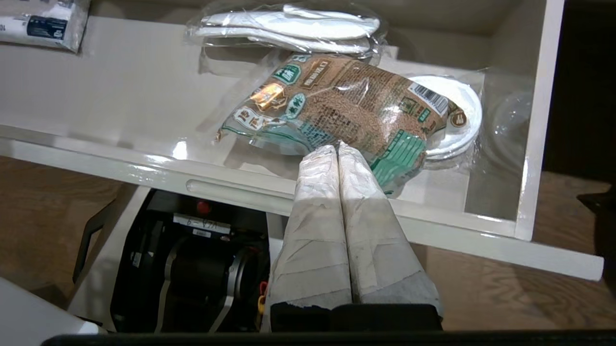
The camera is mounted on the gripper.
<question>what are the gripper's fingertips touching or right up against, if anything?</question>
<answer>the green-and-brown packet</answer>
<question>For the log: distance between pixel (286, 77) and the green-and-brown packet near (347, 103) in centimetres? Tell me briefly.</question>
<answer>~9.0 centimeters</answer>
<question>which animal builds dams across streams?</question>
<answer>a beaver</answer>
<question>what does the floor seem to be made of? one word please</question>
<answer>wood</answer>
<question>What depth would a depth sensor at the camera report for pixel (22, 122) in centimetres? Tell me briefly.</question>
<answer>Around 56.1 centimeters.</answer>
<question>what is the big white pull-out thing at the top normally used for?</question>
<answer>storing things</answer>
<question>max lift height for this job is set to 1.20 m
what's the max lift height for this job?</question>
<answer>the max lift height is 1.20 m.</answer>
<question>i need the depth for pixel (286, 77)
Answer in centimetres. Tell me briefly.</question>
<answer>39.5 centimeters from the camera.</answer>
